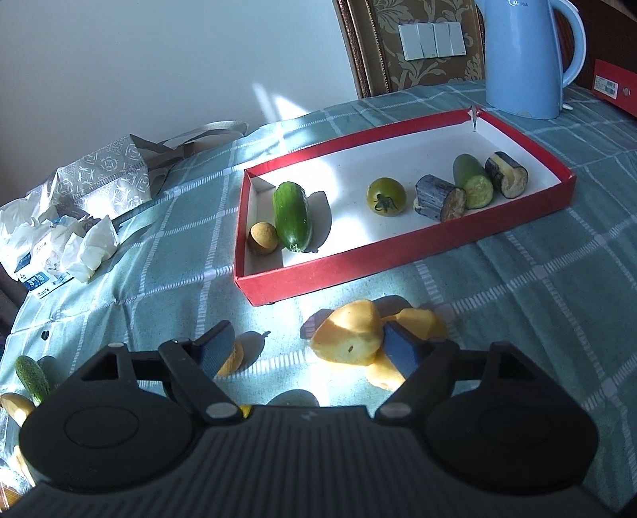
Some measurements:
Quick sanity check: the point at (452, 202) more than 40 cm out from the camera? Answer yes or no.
No
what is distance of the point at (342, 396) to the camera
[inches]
About 6.3 in
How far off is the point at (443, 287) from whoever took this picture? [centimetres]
About 19.2 cm
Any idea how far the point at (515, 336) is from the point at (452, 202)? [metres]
About 0.115 m
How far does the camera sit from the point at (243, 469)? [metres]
About 0.043 m
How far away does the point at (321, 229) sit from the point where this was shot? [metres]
About 0.268 m
